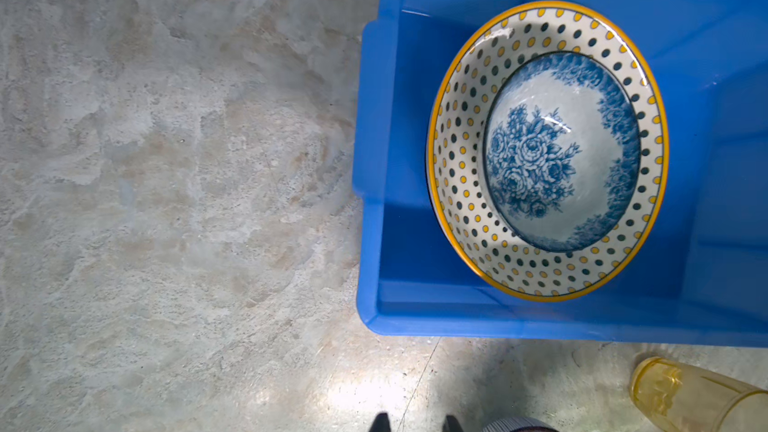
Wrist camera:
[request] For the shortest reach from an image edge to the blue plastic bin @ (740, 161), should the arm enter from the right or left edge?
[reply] right
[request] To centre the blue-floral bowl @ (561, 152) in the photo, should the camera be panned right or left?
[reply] right
